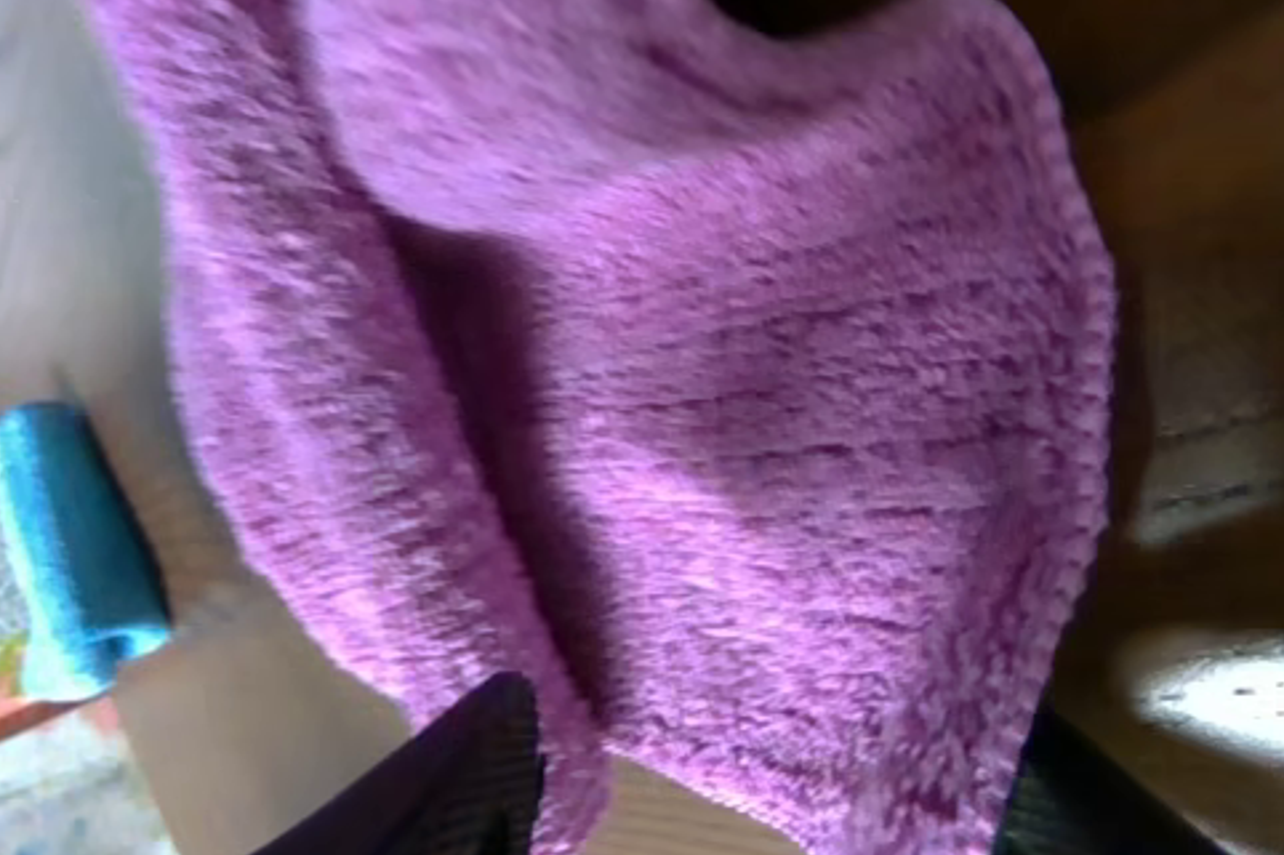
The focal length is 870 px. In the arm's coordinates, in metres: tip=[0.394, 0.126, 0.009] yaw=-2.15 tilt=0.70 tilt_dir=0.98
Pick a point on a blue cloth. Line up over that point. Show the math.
Blue cloth: pixel (83, 571)
Spot straight below the gripper: (835, 664)
Offset right in the image ≈ -0.408 m
Offset up in the image ≈ -0.157 m, ignoring height (the point only appears above the landing spot because of the viewpoint)
Image right, in the arm's axes = (cos(yaw), sin(yaw)) = (cos(-2.15), sin(-2.15)) = (-0.547, -0.837)
Image up, in the arm's axes = (-sin(yaw), cos(yaw)) = (0.837, -0.547)
Move = offset right × image right + offset up × image up = -0.408 × (-0.547, -0.837) + (-0.157) × (0.837, -0.547) = (0.092, 0.427) m
New position = tip + move = (0.394, 0.126) + (0.092, 0.427) = (0.486, 0.553) m
Distance to move = √(0.092² + 0.427²) = 0.437 m
Lined up before the move (within 0.02 m)? 0.437 ≥ 0.02, so no
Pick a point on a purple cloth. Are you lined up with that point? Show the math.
Purple cloth: pixel (640, 296)
Spot straight below the gripper: (835, 664)
Offset right in the image ≈ -0.033 m
Offset up in the image ≈ 0.040 m
Image right, in the arm's axes = (cos(yaw), sin(yaw)) = (cos(-2.15), sin(-2.15)) = (-0.547, -0.837)
Image up, in the arm's axes = (-sin(yaw), cos(yaw)) = (0.837, -0.547)
Move = offset right × image right + offset up × image up = -0.033 × (-0.547, -0.837) + 0.040 × (0.837, -0.547) = (0.052, 0.006) m
New position = tip + move = (0.394, 0.126) + (0.052, 0.006) = (0.446, 0.132) m
Distance to move = √(0.052² + 0.006²) = 0.052 m
Lined up (within 0.02 m)? 0.052 ≥ 0.02, so no
